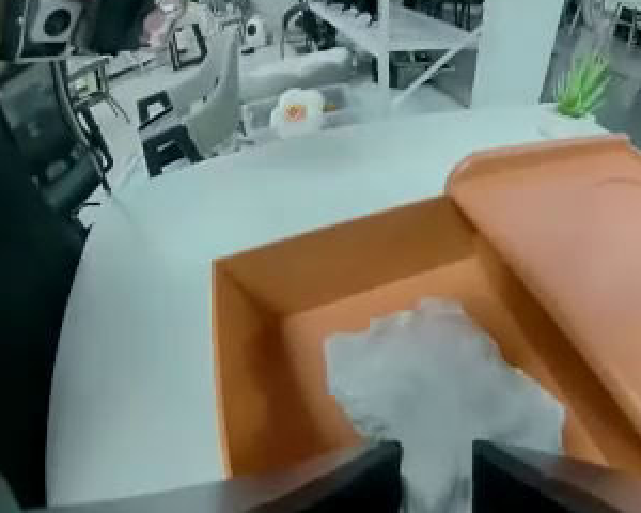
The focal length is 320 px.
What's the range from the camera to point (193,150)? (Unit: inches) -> About 36.1 in.
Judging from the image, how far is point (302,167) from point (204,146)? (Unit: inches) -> I get 28.4 in.
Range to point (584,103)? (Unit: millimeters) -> 257 mm from the camera.
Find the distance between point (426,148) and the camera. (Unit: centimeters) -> Estimated at 31.2 cm.
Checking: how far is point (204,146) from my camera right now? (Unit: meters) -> Maybe 0.933 m.
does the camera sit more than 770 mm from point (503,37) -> yes
